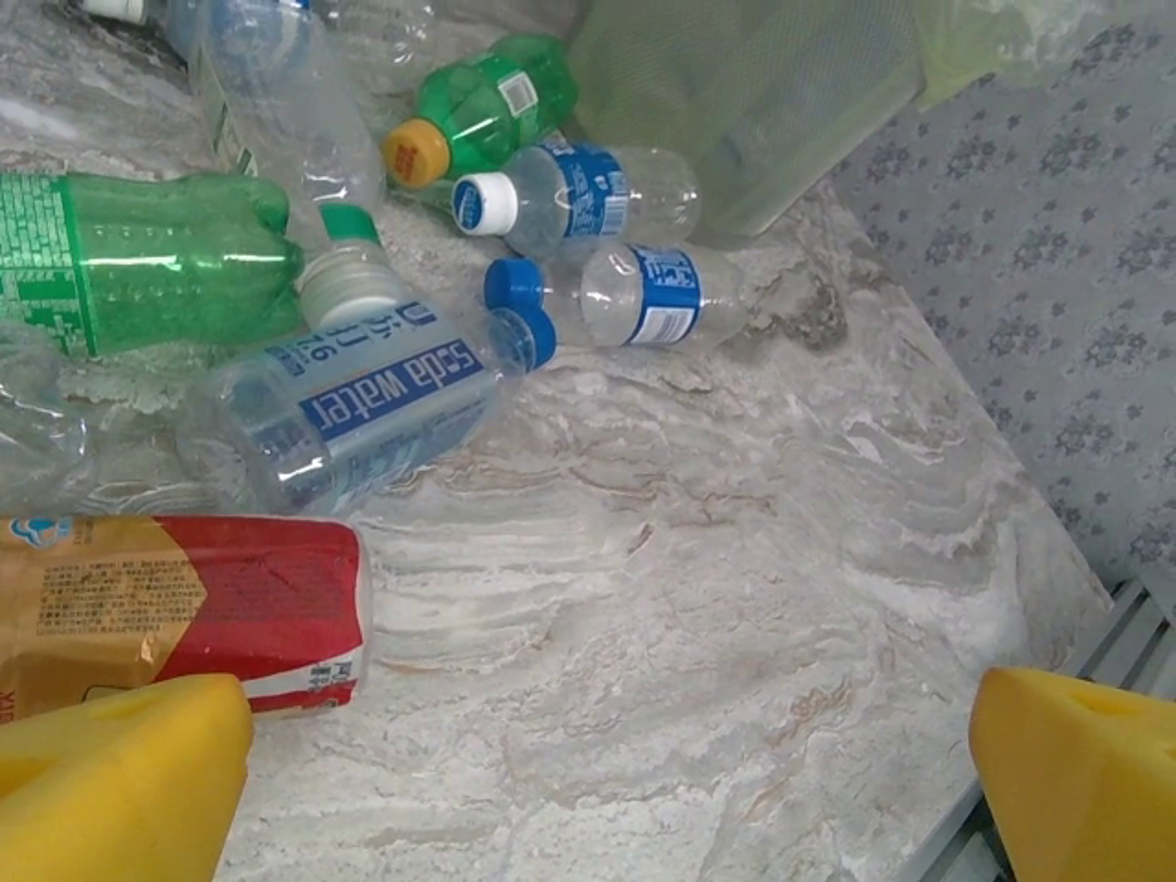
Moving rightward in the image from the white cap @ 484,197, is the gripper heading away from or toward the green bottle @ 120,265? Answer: away from
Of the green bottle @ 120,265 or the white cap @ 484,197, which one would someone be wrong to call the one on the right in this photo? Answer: the green bottle
